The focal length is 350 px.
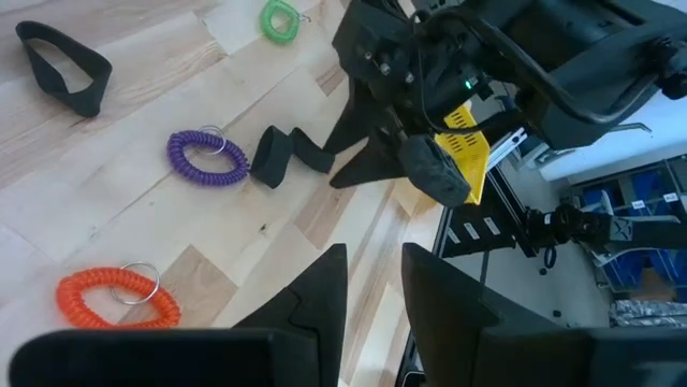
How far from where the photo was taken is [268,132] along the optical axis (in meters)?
0.295

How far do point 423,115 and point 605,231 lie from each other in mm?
539

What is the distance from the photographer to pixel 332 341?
71 mm

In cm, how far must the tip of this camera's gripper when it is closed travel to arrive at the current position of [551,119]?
13.7

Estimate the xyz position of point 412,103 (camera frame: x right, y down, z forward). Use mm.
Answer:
(47, -65, 244)

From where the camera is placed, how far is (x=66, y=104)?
0.666 feet

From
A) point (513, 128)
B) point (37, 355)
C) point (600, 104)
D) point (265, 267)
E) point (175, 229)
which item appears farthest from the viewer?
point (513, 128)

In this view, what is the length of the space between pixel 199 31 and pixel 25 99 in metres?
0.141

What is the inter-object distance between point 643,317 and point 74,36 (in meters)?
3.823

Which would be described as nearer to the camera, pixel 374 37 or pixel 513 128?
pixel 374 37

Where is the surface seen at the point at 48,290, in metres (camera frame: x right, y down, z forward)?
(-0.151, 0.048, 0.175)

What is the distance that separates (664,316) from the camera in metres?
2.715

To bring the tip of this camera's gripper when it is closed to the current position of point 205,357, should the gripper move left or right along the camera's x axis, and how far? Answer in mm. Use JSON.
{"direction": "left", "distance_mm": 24}

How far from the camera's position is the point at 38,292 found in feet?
0.565

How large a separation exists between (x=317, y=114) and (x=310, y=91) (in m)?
0.026

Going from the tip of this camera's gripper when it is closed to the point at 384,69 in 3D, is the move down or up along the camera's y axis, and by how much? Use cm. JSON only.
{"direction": "up", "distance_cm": 10.0}

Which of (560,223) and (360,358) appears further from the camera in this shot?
(560,223)

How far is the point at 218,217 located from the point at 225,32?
6.80 inches

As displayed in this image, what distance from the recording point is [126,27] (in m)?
0.246

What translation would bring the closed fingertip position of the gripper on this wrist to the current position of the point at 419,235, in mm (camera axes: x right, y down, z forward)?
(82, 30, 330)

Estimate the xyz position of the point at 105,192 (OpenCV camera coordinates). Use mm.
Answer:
(-144, -2, 206)

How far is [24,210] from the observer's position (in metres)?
0.178

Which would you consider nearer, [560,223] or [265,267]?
[265,267]

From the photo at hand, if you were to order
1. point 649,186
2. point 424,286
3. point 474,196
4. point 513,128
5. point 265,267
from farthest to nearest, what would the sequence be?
point 649,186
point 513,128
point 474,196
point 265,267
point 424,286

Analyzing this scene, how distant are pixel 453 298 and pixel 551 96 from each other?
0.499ft

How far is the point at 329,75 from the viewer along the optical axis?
40.3 cm

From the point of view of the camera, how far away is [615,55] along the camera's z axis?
165 mm
